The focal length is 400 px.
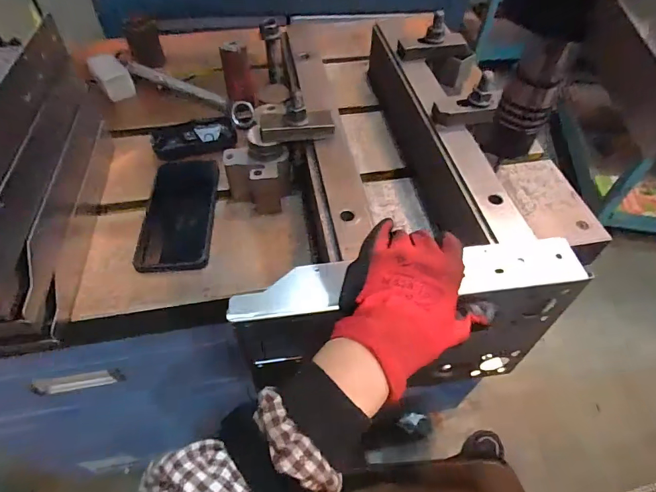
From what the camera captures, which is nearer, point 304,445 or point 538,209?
point 304,445

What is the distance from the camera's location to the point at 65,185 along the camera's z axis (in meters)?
0.430

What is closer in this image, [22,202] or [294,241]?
[22,202]

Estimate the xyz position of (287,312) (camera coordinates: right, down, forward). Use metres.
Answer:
(-0.032, 0.053, 0.321)

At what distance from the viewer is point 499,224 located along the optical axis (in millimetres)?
380

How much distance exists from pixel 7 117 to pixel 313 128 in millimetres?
276

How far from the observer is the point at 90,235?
466mm

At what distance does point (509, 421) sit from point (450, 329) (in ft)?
3.460

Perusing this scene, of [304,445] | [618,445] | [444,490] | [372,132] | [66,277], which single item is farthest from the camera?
[618,445]

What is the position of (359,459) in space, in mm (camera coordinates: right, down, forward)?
(42, 288, 540)

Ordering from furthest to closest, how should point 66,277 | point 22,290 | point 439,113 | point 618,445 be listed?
1. point 618,445
2. point 439,113
3. point 66,277
4. point 22,290

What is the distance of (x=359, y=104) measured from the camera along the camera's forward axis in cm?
63.7

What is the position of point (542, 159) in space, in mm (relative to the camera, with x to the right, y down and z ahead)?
(301, -121, 563)

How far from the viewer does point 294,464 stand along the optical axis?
22.3 centimetres

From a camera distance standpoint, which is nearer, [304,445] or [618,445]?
[304,445]

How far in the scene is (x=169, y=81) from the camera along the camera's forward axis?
64.2 centimetres

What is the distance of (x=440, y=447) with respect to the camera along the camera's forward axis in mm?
1043

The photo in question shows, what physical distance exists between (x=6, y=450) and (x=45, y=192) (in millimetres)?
1260

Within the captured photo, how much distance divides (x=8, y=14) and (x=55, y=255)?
1.963 feet

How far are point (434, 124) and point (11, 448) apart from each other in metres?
1.525

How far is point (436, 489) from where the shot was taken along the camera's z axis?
0.518 metres

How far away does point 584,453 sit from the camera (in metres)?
1.077

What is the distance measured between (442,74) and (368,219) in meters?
0.328
